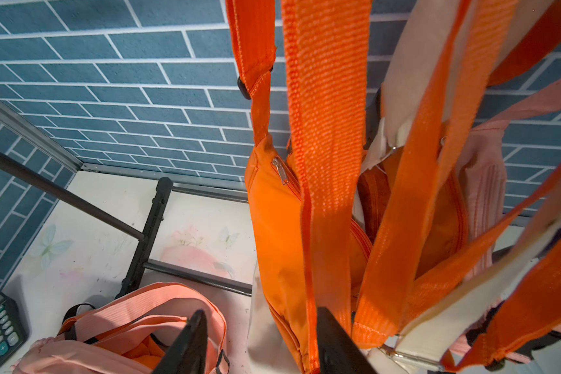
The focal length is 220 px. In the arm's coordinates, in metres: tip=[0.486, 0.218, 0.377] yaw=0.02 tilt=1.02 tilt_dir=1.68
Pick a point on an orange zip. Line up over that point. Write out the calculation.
Orange zip: pixel (287, 178)
Where the gripper would land: (282, 331)
Offset right in the picture ≈ 0.023 m
Offset up in the picture ≈ 0.159 m
Picture right, in the arm's axes = (cos(yaw), sin(yaw)) = (cos(0.02), sin(0.02)) = (1.000, 0.020)
Picture up, in the arm's axes = (-sin(yaw), cos(yaw)) = (-0.020, 1.000)
Move = offset right × picture right + offset up × picture up = 0.023 × (1.000, 0.020) + 0.159 × (-0.020, 1.000) = (0.020, 0.159) m
Target = tip + move = (0.486, 0.218) + (0.020, 0.159) = (0.506, 0.377) m
Distance to move = √(0.020² + 0.159²) = 0.160 m
Lined up already (within 0.02 m)? 0.160 ≥ 0.02, so no
